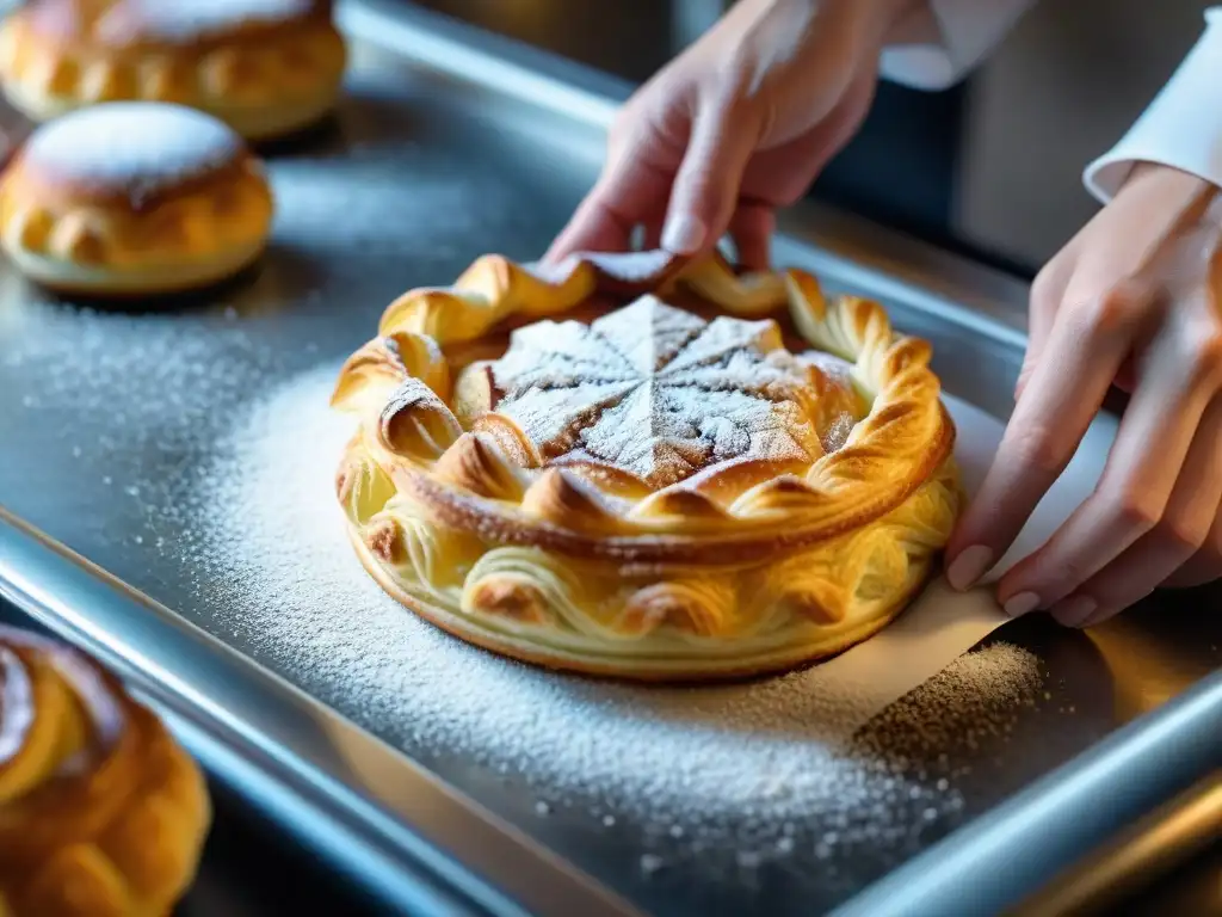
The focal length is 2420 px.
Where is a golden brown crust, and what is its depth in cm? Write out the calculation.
Location: (692, 502)
Edges: (335, 399), (951, 443)
Apparent size = √((951 - 335)² + (443 - 399)²) = 618 px
True size ≈ 16.5 cm
Distance = focal length · true size / apparent size = 2420 · 16.5 / 618 = 64.6 cm
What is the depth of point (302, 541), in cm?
68.8
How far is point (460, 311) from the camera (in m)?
0.720
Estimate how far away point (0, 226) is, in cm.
82.2
